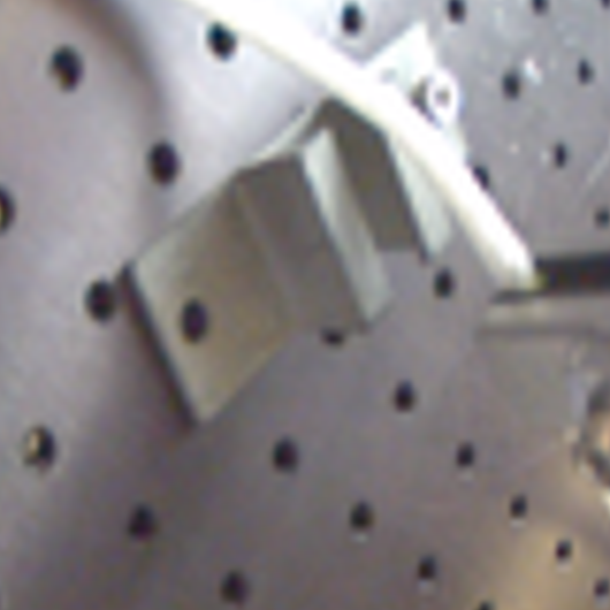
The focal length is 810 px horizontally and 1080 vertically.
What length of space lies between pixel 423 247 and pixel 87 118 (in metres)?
0.069

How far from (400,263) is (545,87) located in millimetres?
67

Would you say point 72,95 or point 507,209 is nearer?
point 72,95

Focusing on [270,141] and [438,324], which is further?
[438,324]

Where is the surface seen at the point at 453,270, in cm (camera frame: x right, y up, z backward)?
(3.8, 0.7, -20.3)

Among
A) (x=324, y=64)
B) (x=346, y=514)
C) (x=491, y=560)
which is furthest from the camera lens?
(x=491, y=560)

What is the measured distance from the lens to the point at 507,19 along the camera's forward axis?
0.213 m

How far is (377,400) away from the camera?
19.0cm

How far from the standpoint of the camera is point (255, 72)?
17.0 centimetres

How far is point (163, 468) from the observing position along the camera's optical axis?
0.161 metres

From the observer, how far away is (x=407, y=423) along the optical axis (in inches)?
7.66

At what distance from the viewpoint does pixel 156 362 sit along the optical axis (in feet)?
0.523

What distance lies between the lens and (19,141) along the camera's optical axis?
143mm

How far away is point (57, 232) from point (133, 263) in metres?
0.016

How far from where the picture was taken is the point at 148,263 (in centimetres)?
15.4

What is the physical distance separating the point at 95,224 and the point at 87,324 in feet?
0.047

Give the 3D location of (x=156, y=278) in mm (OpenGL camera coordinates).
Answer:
(-29, 4, -155)

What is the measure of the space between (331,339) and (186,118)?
5.3 centimetres

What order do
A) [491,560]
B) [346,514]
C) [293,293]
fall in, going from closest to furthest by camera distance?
[293,293] < [346,514] < [491,560]

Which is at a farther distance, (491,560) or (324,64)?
(491,560)

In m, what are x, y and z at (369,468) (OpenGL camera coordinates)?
(0.015, -0.029, -0.189)

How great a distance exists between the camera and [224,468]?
168mm

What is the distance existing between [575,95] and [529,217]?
3.6 cm
